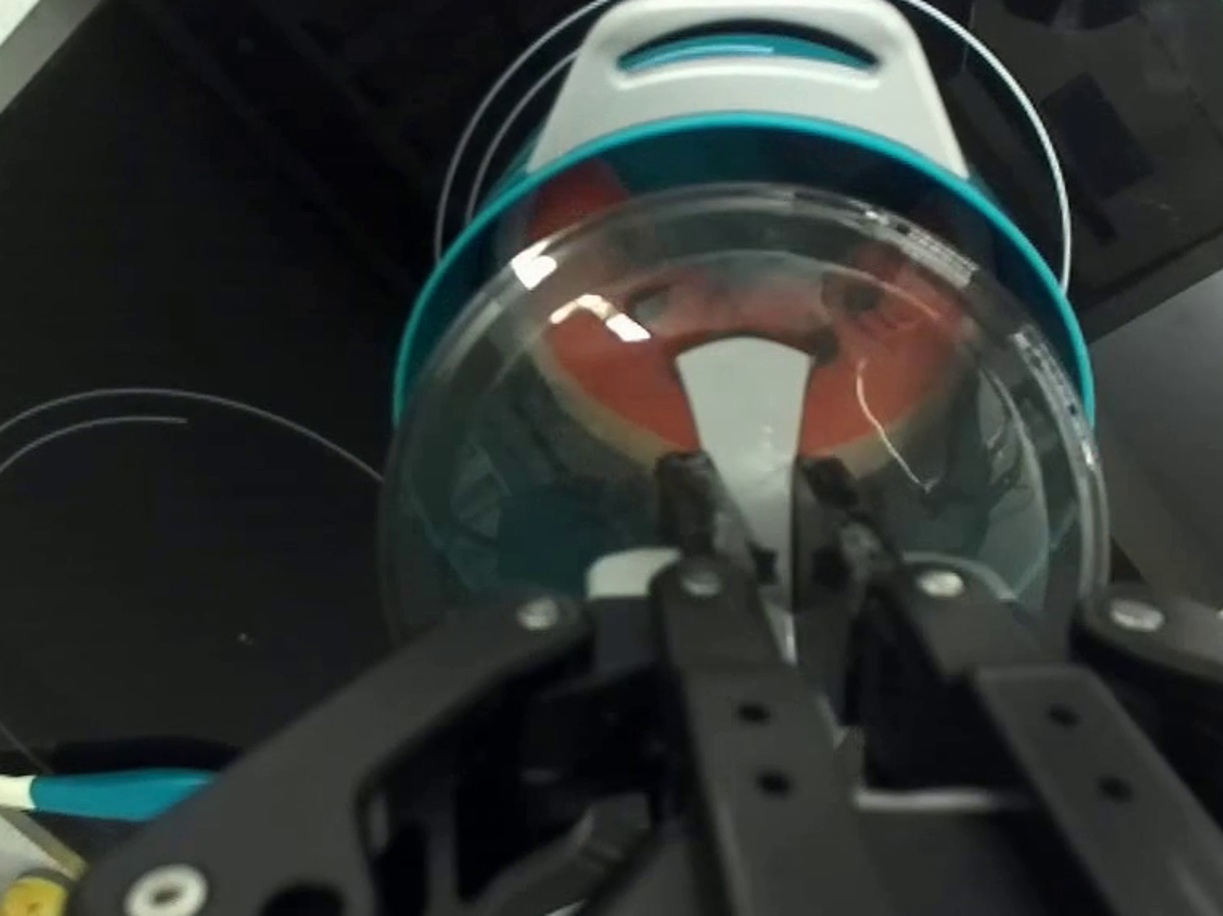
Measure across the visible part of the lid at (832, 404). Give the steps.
Actual size ≈ 9.8 cm
Edge pixels: (410, 403), (1079, 406)
Size in the image = √((1079 - 410)² + (406 - 403)²) = 669 px
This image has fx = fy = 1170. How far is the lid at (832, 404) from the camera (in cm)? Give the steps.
Depth = focal length · actual size / size in the image = 1170 · 9.8 / 669 = 17.1 cm
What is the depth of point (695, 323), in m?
0.17
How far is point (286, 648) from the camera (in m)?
0.35
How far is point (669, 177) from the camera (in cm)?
18.0
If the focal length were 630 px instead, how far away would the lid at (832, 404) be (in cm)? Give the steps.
Depth = focal length · actual size / size in the image = 630 · 9.8 / 669 = 9.2 cm
